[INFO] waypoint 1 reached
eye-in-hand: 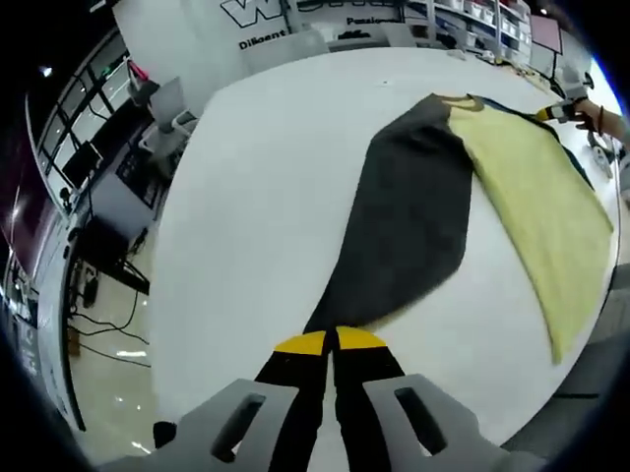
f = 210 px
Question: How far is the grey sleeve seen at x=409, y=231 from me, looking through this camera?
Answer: about 15.7 cm

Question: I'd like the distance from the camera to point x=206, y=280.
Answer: about 18.8 cm

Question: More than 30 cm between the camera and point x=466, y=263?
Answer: no

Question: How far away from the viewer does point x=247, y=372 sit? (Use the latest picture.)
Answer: about 13.6 cm

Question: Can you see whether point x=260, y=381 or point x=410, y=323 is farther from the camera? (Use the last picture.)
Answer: point x=410, y=323

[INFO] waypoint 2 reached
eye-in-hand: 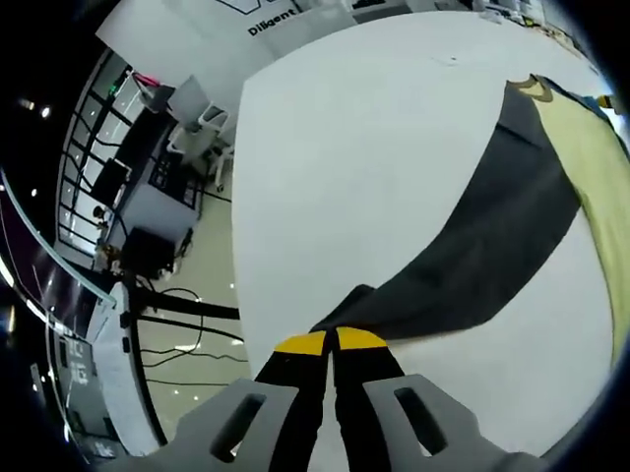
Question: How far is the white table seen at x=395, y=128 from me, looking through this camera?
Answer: about 22.3 cm

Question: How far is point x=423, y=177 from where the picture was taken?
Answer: about 18.5 cm

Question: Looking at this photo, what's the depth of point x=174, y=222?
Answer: about 159.5 cm

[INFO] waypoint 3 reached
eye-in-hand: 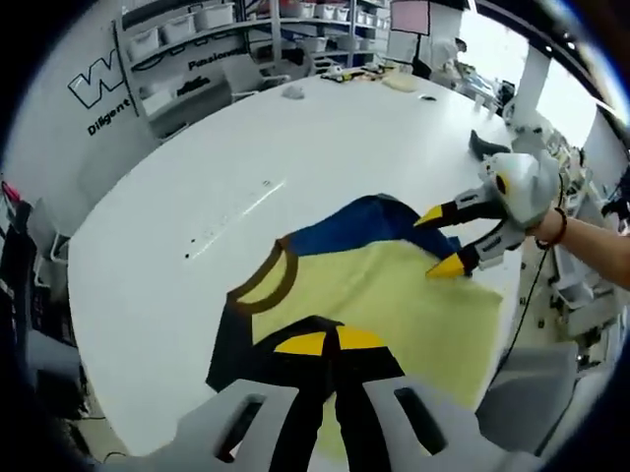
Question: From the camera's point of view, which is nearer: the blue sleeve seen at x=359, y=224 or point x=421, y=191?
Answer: the blue sleeve seen at x=359, y=224

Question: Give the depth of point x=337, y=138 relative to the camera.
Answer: about 53.6 cm

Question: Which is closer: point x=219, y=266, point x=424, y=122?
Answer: point x=219, y=266

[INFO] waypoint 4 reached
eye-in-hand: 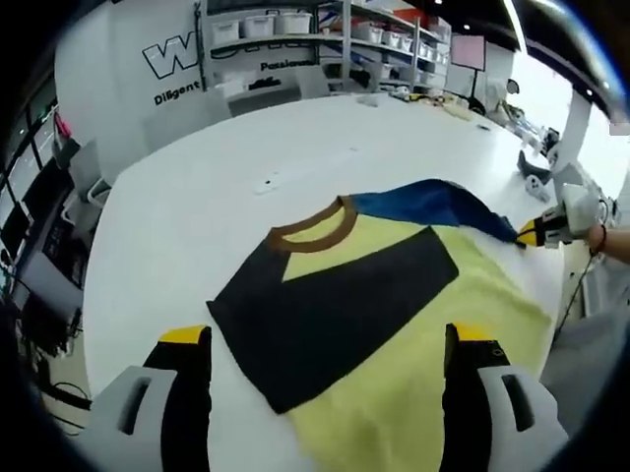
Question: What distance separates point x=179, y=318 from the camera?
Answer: about 20.5 cm

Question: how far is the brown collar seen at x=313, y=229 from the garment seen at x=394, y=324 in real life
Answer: about 16.7 cm

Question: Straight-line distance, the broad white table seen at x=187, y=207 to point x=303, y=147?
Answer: about 30.3 cm

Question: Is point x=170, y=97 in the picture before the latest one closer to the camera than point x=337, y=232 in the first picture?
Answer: no

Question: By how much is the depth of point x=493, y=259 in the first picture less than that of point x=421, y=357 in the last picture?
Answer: 3.8 cm

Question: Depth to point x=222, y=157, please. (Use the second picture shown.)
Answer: about 173.7 cm

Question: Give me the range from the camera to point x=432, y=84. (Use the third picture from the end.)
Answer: about 22.5 cm

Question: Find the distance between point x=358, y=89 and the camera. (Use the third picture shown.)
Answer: about 81.3 cm

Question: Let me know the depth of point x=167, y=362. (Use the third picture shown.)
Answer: about 22.7 cm

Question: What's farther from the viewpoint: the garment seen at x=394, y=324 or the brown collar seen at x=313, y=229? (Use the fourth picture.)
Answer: the brown collar

